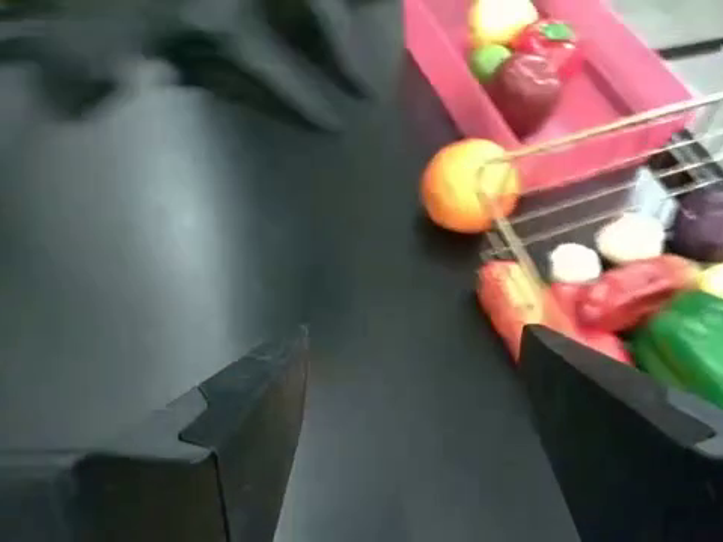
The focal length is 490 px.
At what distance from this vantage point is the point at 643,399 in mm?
70

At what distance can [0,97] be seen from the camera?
472 millimetres

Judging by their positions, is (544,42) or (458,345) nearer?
(458,345)

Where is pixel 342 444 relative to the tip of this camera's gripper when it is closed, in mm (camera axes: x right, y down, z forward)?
(-27, 97, 217)

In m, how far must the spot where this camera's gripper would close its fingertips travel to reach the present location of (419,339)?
0.260

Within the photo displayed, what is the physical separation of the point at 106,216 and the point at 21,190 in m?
0.079

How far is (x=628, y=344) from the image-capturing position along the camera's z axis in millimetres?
345

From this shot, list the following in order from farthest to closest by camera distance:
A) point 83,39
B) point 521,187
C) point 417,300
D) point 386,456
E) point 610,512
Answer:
1. point 521,187
2. point 417,300
3. point 386,456
4. point 83,39
5. point 610,512

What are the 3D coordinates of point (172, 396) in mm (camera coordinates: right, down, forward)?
(-127, 85, 337)

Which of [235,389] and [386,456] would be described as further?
[386,456]

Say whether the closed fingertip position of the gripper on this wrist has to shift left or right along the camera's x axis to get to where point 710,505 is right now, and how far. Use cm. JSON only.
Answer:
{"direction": "right", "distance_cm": 2.5}

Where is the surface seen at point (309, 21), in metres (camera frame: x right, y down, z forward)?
(-0.026, -0.125, 0.247)

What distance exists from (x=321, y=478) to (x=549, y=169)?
0.294 meters

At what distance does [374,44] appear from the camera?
0.533m

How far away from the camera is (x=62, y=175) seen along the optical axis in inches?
16.81

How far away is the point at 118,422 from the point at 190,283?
10.8 cm

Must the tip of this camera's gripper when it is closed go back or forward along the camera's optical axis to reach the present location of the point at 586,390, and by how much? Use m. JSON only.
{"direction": "back", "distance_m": 0.030}

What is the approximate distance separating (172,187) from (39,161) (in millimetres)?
121

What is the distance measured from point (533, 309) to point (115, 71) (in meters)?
0.284

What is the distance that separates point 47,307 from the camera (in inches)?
14.41

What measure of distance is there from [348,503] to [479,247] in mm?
220

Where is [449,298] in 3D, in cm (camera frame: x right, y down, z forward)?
(6.9, 2.2, 38.3)

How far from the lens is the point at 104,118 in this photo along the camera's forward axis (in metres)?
0.463

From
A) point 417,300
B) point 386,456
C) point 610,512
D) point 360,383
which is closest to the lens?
point 610,512

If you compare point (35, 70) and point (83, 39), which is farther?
point (35, 70)

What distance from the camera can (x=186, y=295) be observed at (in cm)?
37.5

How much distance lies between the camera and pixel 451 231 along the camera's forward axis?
0.414 m
